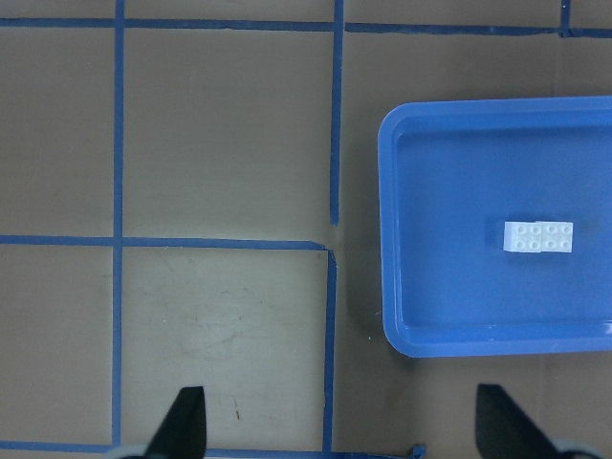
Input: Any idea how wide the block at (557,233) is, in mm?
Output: 32mm.
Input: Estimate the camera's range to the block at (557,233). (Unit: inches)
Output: 19in.
